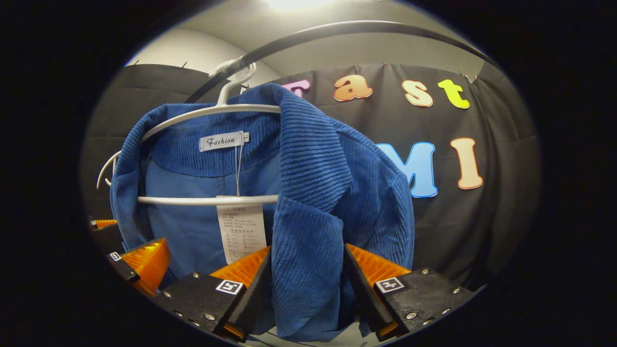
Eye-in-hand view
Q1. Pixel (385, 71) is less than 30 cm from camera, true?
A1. No

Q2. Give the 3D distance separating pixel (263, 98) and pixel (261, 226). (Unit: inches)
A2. I get 5.6 in.

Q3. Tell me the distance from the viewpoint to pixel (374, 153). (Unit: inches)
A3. About 5.6 in from the camera.

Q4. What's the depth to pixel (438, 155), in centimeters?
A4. The camera is 55.8 cm from pixel (438, 155).

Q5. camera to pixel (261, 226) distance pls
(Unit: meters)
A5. 0.142 m.

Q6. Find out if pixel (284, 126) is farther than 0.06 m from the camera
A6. Yes

